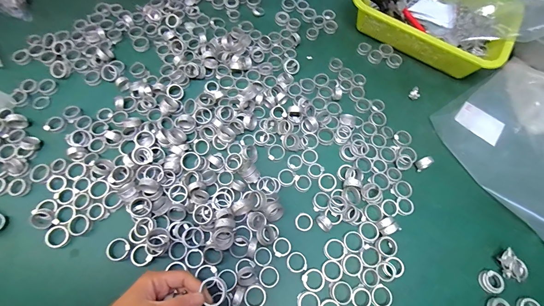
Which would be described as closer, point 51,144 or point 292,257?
point 292,257

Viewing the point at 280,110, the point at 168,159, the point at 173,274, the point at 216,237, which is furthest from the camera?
the point at 280,110

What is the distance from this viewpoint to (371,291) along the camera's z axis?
0.358 metres

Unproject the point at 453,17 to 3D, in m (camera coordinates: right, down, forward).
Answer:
(0.321, -0.240, 0.497)

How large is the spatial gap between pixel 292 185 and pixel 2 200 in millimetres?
402

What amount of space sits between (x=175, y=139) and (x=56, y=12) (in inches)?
15.16

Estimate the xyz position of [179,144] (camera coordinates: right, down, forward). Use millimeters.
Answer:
(-137, -12, 413)

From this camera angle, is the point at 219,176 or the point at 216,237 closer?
the point at 216,237

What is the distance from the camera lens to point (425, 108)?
19.09 inches

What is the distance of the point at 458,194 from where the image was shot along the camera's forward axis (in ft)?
1.373

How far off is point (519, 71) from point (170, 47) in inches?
23.83

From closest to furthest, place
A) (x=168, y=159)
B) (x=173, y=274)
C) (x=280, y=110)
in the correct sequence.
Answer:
(x=173, y=274) → (x=168, y=159) → (x=280, y=110)

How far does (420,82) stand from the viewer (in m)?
0.510

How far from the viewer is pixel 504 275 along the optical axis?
377 millimetres

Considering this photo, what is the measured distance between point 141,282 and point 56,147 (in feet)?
0.887

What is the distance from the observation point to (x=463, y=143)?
45.4cm

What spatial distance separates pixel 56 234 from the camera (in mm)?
368

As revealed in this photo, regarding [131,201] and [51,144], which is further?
[51,144]

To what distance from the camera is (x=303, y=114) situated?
1.474 feet

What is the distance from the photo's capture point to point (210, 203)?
1.251ft

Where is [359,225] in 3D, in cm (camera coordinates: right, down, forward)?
(12.2, 10.0, 39.1)

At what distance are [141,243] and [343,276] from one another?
10.50 inches

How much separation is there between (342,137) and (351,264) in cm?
18.6
